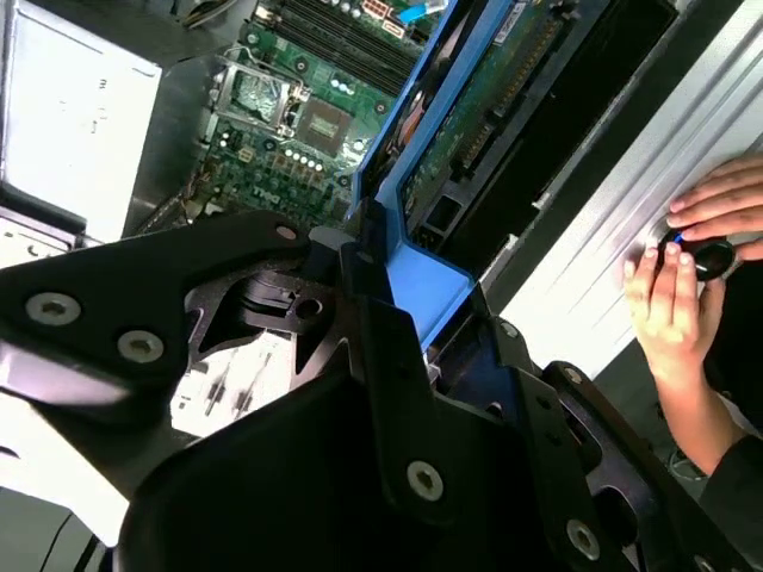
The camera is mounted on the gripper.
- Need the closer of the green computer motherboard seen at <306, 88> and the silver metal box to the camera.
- The silver metal box
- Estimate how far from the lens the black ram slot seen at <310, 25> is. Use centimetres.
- 37.4 cm
